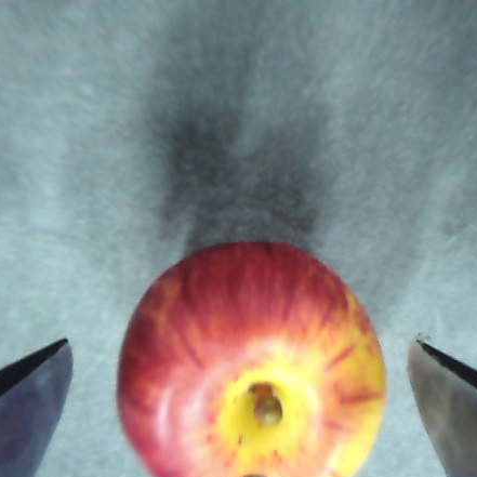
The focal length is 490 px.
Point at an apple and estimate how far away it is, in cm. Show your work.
Location: (251, 370)
Edges: (118, 372), (384, 378)
Apparent span = √((384 − 118)² + (378 − 372)²) = 266 px
Physical span ≈ 6.7 cm
Depth = focal length × physical span / apparent span = 490 × 6.7 / 266 = 12.3 cm
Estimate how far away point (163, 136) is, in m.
0.16
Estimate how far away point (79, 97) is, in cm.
15.6
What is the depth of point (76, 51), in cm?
15.2
